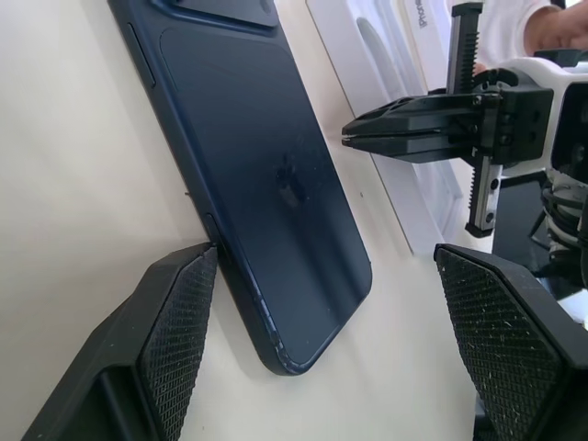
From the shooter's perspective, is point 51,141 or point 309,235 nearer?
point 51,141

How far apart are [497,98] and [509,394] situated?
0.144 metres

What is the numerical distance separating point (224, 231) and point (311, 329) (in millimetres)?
48

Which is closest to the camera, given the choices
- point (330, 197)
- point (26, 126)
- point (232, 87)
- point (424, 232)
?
point (26, 126)

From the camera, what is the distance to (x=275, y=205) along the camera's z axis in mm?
123

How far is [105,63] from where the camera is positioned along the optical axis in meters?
0.094

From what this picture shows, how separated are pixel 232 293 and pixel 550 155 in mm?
167

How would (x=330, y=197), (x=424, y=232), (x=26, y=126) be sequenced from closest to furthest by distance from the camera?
(x=26, y=126)
(x=330, y=197)
(x=424, y=232)

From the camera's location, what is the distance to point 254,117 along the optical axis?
4.82 inches

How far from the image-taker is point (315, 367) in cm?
13.5

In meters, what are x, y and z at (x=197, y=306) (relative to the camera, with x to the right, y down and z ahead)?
(-0.022, 0.019, 0.083)

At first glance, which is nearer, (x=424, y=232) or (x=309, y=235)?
(x=309, y=235)

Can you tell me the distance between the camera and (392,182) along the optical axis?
0.234m

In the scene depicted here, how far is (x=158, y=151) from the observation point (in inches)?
3.99

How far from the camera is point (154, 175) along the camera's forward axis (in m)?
0.099

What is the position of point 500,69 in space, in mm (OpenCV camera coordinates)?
(108, -81, 188)

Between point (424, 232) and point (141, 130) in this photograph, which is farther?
point (424, 232)

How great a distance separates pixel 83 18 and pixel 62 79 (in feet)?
0.063

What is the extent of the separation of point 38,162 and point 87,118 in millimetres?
17

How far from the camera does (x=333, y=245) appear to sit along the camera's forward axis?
155 mm

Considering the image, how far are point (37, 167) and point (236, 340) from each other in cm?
6.8

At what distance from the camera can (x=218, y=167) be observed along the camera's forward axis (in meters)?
0.105

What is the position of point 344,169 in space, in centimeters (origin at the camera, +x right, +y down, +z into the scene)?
(2.8, -3.0, 20.0)
